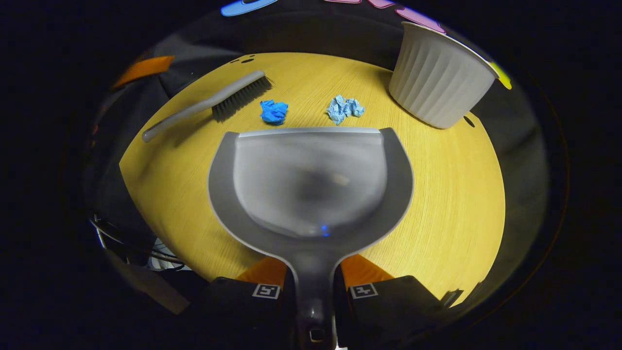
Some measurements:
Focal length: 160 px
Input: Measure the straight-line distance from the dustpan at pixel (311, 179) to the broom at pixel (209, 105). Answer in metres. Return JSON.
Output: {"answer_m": 0.217}
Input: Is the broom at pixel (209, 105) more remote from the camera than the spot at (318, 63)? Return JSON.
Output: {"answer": false}
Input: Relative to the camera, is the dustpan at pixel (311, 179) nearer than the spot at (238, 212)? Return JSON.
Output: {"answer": false}
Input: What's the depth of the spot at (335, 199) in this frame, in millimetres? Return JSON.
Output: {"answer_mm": 163}
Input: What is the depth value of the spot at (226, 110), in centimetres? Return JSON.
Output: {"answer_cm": 24.7}
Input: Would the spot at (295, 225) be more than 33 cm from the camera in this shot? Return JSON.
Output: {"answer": false}
